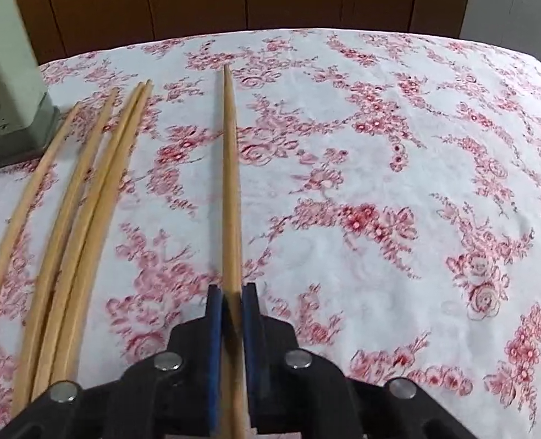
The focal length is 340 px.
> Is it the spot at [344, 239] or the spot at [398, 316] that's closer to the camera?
The spot at [398, 316] sits closer.
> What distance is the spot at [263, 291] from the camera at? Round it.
0.13 m, roughly.
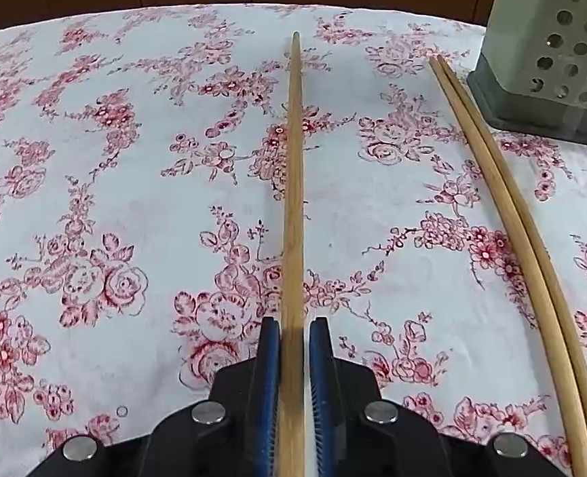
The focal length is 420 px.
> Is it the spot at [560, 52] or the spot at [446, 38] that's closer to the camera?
The spot at [560, 52] sits closer.
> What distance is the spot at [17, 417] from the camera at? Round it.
0.10 m, roughly.
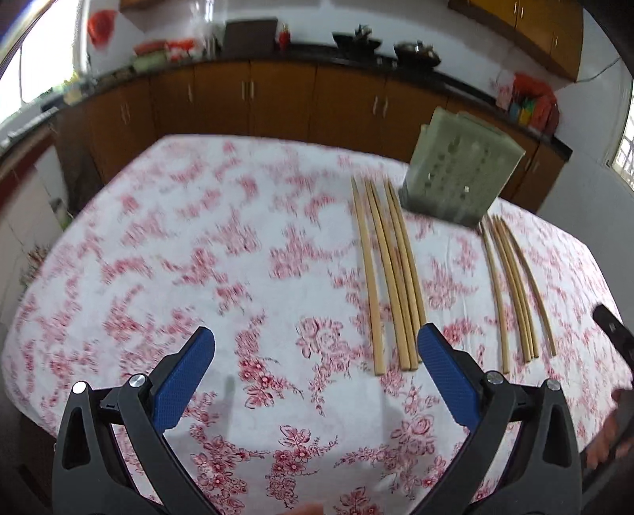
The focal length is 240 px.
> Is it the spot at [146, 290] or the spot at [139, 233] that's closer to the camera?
The spot at [146, 290] sits closer.
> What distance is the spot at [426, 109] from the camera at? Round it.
1.09 m, roughly.
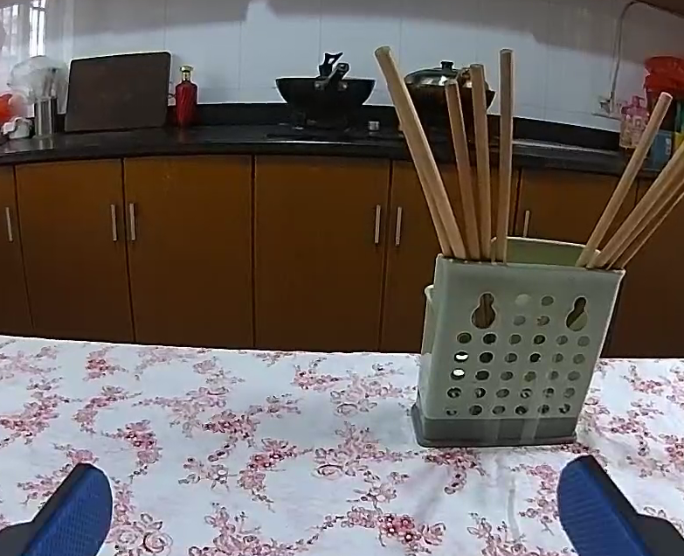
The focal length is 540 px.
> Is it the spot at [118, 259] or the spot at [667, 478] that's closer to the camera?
The spot at [667, 478] sits closer.
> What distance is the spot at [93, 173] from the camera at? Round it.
1.40 m, roughly.
